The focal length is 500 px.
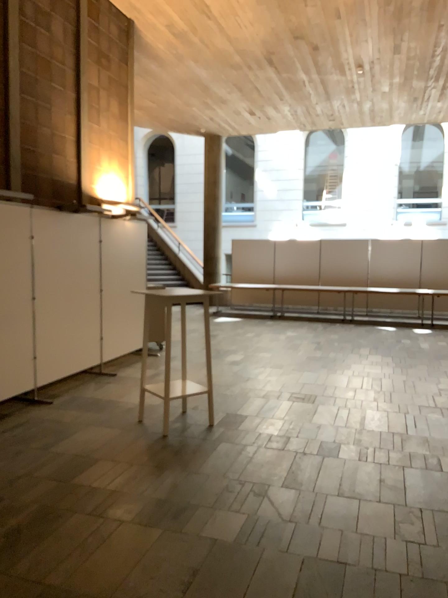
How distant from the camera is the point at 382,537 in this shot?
2.67 m

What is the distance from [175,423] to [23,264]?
6.89 ft

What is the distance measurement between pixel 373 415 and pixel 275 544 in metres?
2.23

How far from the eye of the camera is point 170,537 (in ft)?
8.69

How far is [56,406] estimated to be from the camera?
4723mm

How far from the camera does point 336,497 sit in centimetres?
309

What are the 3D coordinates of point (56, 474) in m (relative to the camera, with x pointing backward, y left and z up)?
(-3.37, 1.12, -1.22)

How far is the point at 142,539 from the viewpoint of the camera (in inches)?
103

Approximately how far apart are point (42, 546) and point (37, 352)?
106 inches

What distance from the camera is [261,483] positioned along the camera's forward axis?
10.7 ft

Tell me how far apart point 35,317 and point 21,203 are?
1114 millimetres

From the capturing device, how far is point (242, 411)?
4645 mm

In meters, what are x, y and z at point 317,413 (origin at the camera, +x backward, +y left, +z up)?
(-4.59, -0.86, -1.11)

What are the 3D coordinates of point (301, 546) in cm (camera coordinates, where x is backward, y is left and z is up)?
(-257, -40, -130)

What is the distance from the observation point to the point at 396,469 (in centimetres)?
351

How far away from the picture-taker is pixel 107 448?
12.4ft

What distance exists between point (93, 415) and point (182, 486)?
157 centimetres
